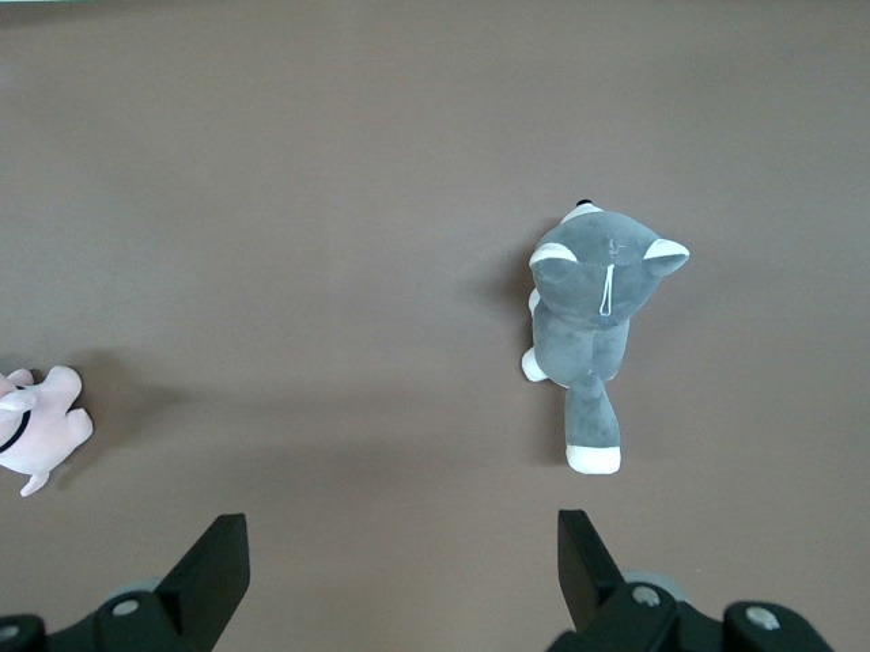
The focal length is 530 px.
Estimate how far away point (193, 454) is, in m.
0.629
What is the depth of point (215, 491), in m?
0.630
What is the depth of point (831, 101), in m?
0.606
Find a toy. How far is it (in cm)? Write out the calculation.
Pixel: (41, 435)
Edges: (46, 376), (46, 480)
Size in the image = 480 - 376 = 104 px
True size ≈ 12.0 cm
Depth = focal length · true size / size in the image = 530 · 12.0 / 104 = 61.2 cm
